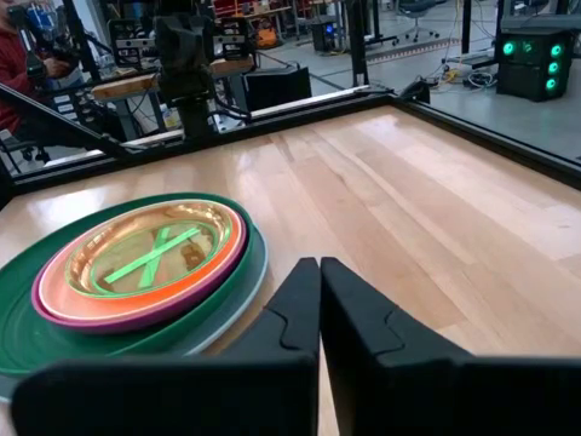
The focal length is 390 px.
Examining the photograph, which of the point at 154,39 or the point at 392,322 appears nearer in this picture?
the point at 392,322

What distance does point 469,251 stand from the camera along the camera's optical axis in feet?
1.14

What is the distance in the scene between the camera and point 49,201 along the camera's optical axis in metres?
0.63

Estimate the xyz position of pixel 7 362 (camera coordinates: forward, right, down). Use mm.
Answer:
(288, -211, 108)

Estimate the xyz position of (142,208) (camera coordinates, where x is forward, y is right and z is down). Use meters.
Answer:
(0.418, -0.157, -0.010)

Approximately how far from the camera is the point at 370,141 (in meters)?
0.61

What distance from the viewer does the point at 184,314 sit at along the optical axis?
297mm

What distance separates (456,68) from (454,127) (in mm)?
3571

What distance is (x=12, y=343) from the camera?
1.019ft

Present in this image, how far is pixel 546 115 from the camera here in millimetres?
2762

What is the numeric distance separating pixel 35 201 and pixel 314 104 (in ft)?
1.72

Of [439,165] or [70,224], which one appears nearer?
[70,224]

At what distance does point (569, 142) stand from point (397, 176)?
2424mm

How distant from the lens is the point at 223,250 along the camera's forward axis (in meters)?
0.34

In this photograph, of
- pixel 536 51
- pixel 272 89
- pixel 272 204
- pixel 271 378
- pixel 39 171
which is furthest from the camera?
pixel 536 51

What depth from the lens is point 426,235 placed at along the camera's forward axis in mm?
377

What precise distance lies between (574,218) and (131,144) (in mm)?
695

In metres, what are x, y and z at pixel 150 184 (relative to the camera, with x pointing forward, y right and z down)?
(0.617, -0.218, -0.052)

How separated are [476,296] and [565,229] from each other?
0.12m

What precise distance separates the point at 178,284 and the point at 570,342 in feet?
0.89

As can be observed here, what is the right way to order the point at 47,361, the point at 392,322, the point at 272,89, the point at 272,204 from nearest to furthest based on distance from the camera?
the point at 392,322 < the point at 47,361 < the point at 272,204 < the point at 272,89

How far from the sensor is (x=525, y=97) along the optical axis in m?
3.10

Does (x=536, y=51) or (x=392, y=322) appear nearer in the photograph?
(x=392, y=322)
